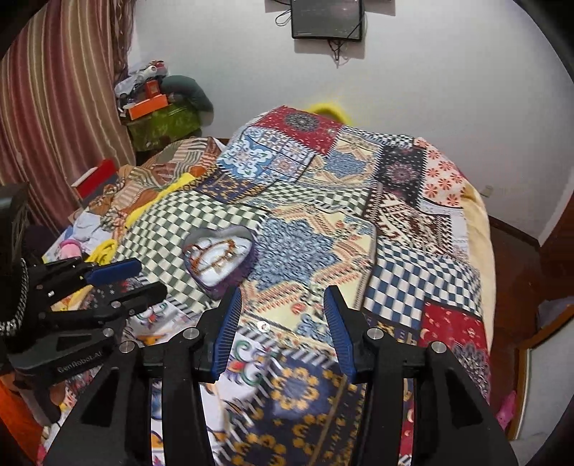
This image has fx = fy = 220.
more distant of point (123, 182) / point (381, 252): point (123, 182)
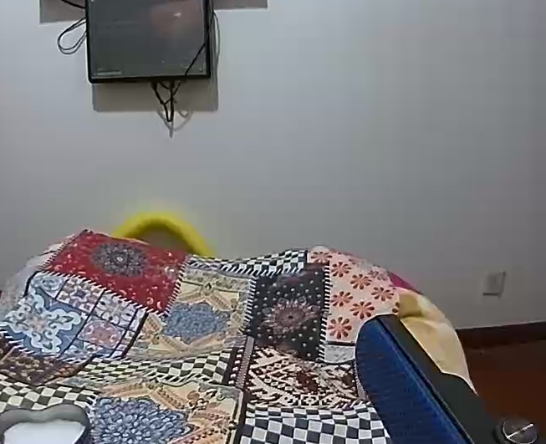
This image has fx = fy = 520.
more distant of point (23, 284) / point (266, 274): point (266, 274)
